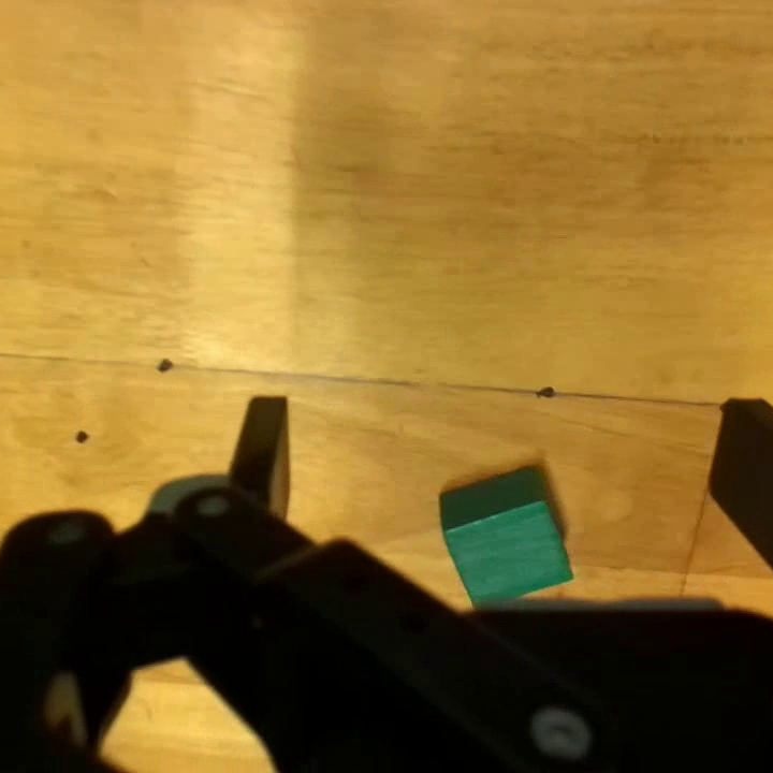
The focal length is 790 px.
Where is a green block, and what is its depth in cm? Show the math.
Location: (511, 542)
Opposite edges: (449, 552), (561, 519)
Apparent size = √((561 − 449)² + (552 − 519)²) = 117 px
Physical size ≈ 4.7 cm
Depth = focal length × physical size / apparent size = 790 × 4.7 / 117 = 31.7 cm
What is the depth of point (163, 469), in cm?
34.3
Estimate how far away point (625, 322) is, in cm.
31.1
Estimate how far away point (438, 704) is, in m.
0.072
